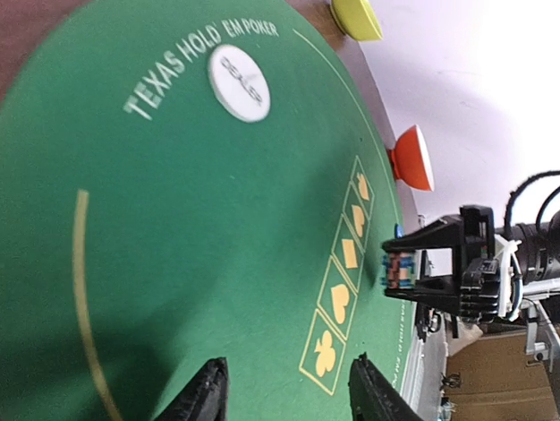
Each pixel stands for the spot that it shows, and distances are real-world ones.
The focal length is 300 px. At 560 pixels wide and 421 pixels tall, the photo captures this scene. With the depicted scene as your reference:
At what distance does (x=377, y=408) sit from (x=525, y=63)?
650 millimetres

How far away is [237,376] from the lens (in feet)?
0.394

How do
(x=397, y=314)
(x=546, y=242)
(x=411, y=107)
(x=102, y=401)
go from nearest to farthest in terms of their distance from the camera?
(x=102, y=401)
(x=546, y=242)
(x=397, y=314)
(x=411, y=107)

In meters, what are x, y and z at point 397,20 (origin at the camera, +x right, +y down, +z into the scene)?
(0.224, -0.369, 0.472)

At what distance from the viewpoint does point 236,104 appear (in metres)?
0.152

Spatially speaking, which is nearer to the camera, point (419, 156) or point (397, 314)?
point (397, 314)

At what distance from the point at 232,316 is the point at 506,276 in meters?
0.156

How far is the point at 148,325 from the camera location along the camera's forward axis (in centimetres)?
9.3

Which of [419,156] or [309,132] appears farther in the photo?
[419,156]

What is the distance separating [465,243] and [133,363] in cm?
24.2

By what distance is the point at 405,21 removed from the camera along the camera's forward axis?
0.468m

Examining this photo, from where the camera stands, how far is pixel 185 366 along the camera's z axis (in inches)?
3.95

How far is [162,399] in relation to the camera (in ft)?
0.289

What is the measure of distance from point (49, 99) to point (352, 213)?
0.793 feet

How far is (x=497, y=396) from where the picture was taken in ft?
5.638

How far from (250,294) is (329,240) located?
0.312ft

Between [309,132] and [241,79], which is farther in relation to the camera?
[309,132]

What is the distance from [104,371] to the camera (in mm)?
75

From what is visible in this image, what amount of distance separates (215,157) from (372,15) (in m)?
0.447

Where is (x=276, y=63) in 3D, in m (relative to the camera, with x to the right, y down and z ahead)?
(-0.003, -0.107, 0.202)

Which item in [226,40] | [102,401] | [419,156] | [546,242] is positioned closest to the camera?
[102,401]

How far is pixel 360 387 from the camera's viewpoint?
81 millimetres

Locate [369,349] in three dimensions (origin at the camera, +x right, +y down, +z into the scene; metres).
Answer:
(0.084, 0.130, 0.252)
